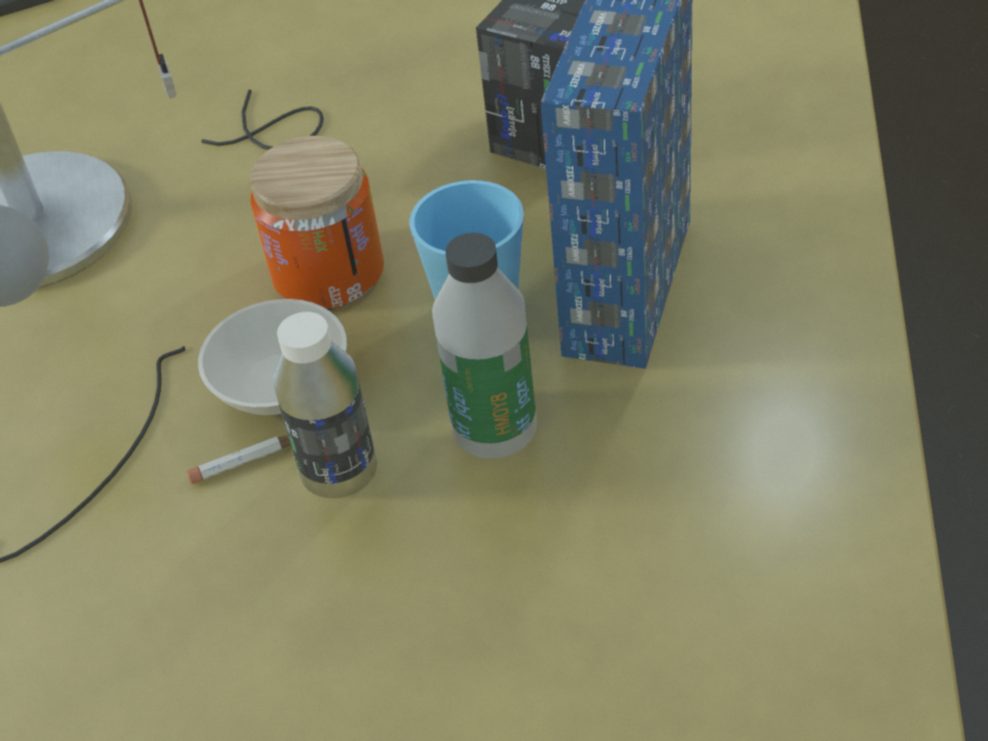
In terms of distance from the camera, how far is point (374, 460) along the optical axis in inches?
37.34

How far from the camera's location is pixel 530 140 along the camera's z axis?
3.728 ft

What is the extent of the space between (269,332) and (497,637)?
0.30 meters

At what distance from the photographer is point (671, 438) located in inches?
37.38

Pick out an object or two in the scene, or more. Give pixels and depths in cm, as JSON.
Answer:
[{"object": "plug", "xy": [167, 77], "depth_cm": 109.7}, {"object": "pencil", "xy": [237, 458], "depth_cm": 96.0}]

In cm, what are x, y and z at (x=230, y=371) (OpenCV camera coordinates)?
(-18.3, 0.1, 101.2)

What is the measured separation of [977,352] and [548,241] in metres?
1.33

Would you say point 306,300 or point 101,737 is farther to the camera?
point 306,300

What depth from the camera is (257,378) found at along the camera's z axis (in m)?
1.01

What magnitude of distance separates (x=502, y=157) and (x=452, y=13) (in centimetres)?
21.5

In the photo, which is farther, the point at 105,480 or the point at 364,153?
the point at 364,153

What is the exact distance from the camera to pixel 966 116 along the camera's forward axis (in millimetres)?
2610

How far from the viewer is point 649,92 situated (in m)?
0.86

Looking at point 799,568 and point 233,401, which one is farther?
point 233,401

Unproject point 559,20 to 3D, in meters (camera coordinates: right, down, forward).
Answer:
(0.048, -0.258, 1.080)

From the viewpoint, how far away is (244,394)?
1005mm

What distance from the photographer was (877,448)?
3.047ft

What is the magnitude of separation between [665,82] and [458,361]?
8.42 inches
